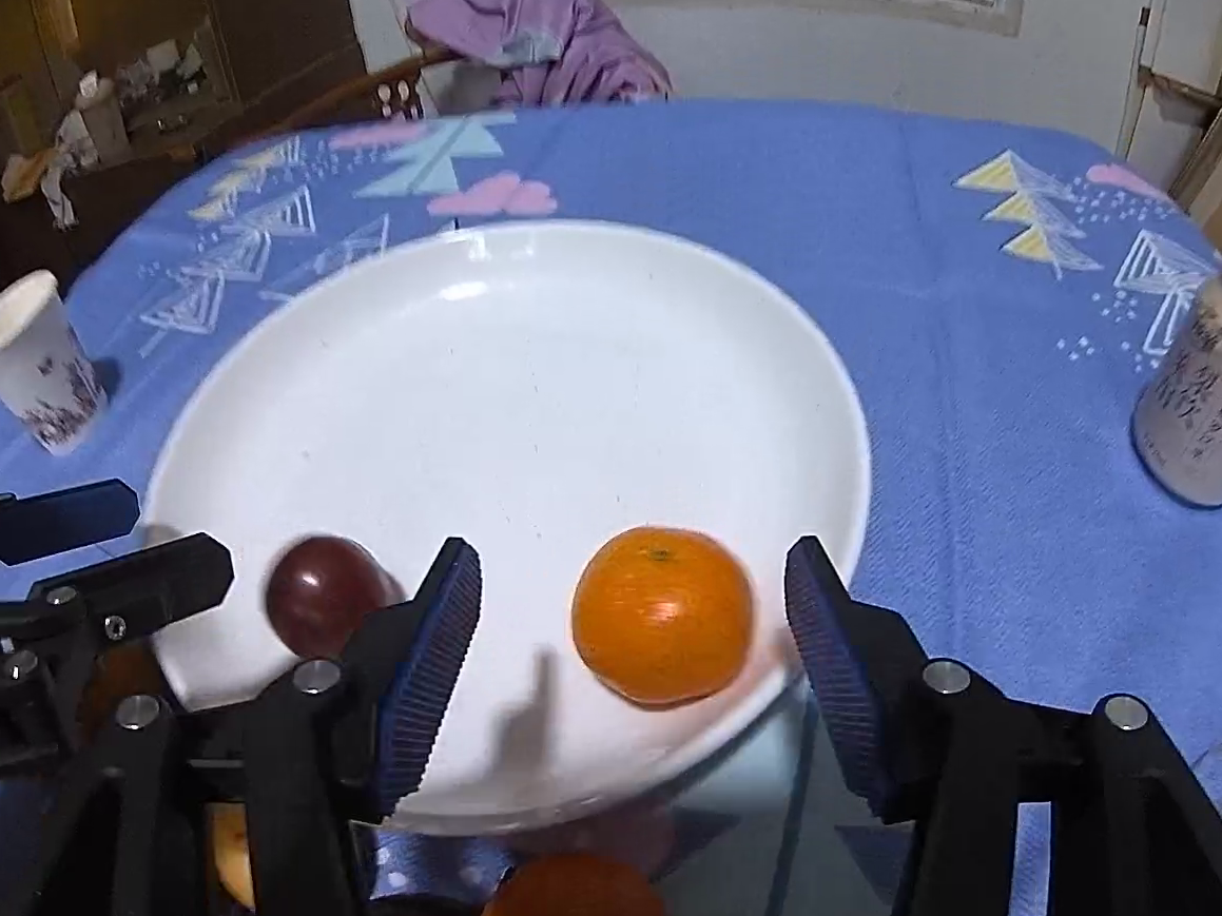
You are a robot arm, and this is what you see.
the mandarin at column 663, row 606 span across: 0.044 m
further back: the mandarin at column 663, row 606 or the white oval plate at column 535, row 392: the white oval plate
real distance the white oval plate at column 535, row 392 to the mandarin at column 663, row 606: 0.134 m
